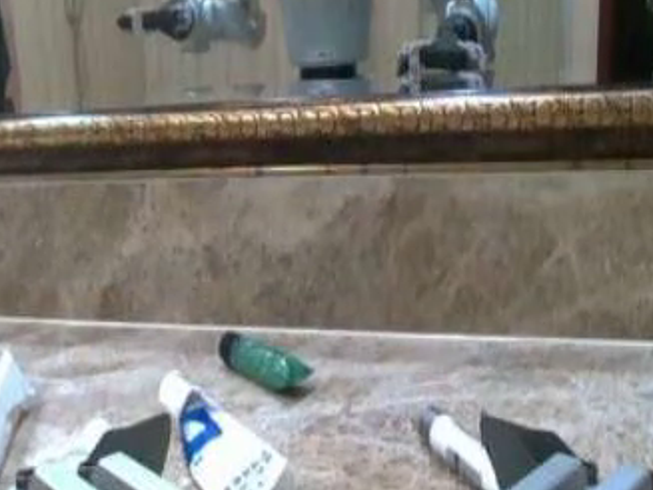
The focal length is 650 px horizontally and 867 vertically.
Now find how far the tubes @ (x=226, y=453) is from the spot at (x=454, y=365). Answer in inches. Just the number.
9.0
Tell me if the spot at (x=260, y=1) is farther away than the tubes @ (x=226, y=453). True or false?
True
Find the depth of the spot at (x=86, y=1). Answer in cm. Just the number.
271.6
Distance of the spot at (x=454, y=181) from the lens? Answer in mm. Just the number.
618
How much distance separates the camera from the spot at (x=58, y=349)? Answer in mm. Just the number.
678
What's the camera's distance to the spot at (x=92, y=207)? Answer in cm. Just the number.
69.7
